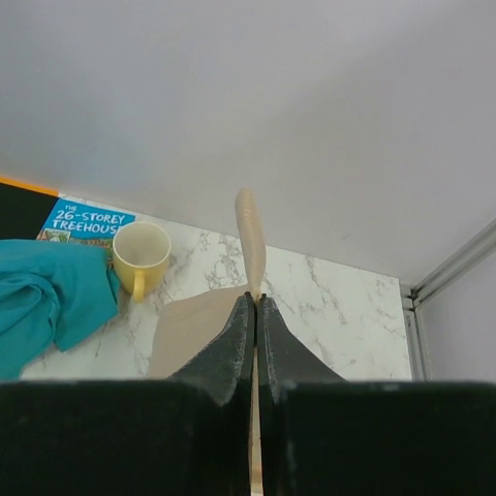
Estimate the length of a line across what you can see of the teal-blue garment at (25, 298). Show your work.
True span ≈ 16.9 cm
Edges: (25, 241), (25, 363)
Apparent span = 363 − 241 = 122 px
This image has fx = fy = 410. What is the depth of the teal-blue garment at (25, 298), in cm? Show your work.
Depth = focal length × true span / apparent span = 410 × 16.9 / 122 = 56.8 cm
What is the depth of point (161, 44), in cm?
48.3
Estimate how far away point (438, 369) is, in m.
0.742
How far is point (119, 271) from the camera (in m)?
0.576
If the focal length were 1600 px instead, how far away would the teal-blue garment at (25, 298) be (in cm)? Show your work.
Depth = focal length × true span / apparent span = 1600 × 16.9 / 122 = 221.6 cm
